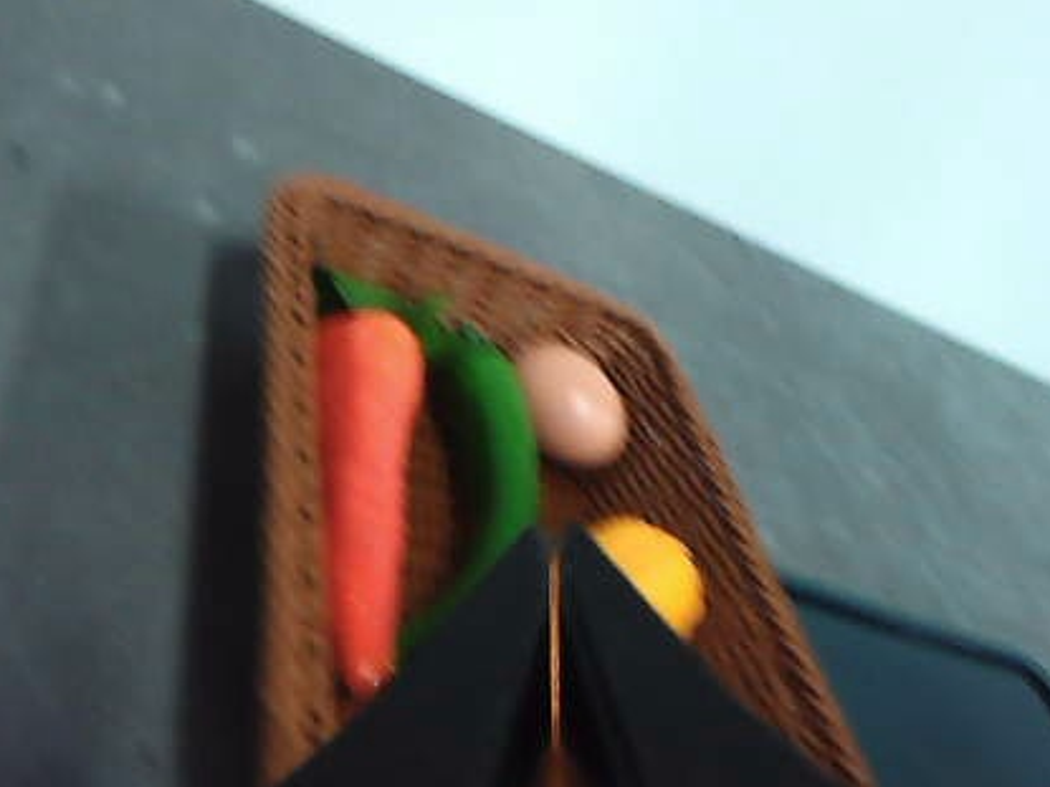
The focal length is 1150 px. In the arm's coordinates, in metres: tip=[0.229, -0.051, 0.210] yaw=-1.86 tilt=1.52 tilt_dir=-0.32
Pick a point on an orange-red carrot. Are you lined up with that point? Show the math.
Orange-red carrot: at (365, 471)
Where the gripper would land if lowered straight down: below the image
Offset right in the image ≈ 0.012 m
Offset up in the image ≈ 0.209 m
Image right, in the arm's axes = (cos(yaw), sin(yaw)) = (cos(-1.86), sin(-1.86)) = (-0.285, -0.958)
Image up, in the arm's axes = (-sin(yaw), cos(yaw)) = (0.958, -0.285)
Move = offset right · image right + offset up · image up = 0.012 · (-0.285, -0.958) + 0.209 · (0.958, -0.285) = (0.197, -0.071) m
Target = tip + move = (0.229, -0.051) + (0.197, -0.071) = (0.426, -0.122) m
Distance to move = √(0.197² + (-0.071)²) = 0.209 m
Lined up (within 0.02 m)? 0.209 ≥ 0.02, so no
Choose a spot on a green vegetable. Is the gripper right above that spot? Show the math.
Green vegetable: at (489, 446)
Where the gripper would land if lowered straight down: below the image
Offset right in the image ≈ 0.053 m
Offset up in the image ≈ 0.256 m
Image right, in the arm's axes = (cos(yaw), sin(yaw)) = (cos(-1.86), sin(-1.86)) = (-0.285, -0.958)
Image up, in the arm's axes = (-sin(yaw), cos(yaw)) = (0.958, -0.285)
Move = offset right · image right + offset up · image up = 0.053 · (-0.285, -0.958) + 0.256 · (0.958, -0.285) = (0.230, -0.124) m
Target = tip + move = (0.229, -0.051) + (0.230, -0.124) = (0.459, -0.175) m
Distance to move = √(0.230² + (-0.124)²) = 0.261 m
Lined up (within 0.02 m)? 0.261 ≥ 0.02, so no
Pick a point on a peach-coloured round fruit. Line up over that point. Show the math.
Peach-coloured round fruit: at (575, 403)
Where the gripper would land if lowered straight down: below the image
Offset right in the image ≈ 0.086 m
Offset up in the image ≈ 0.305 m
Image right, in the arm's axes = (cos(yaw), sin(yaw)) = (cos(-1.86), sin(-1.86)) = (-0.285, -0.958)
Image up, in the arm's axes = (-sin(yaw), cos(yaw)) = (0.958, -0.285)
Move = offset right · image right + offset up · image up = 0.086 · (-0.285, -0.958) + 0.305 · (0.958, -0.285) = (0.268, -0.169) m
Target = tip + move = (0.229, -0.051) + (0.268, -0.169) = (0.497, -0.220) m
Distance to move = √(0.268² + (-0.169)²) = 0.317 m
Lined up already (within 0.02 m)? 0.317 ≥ 0.02, so no
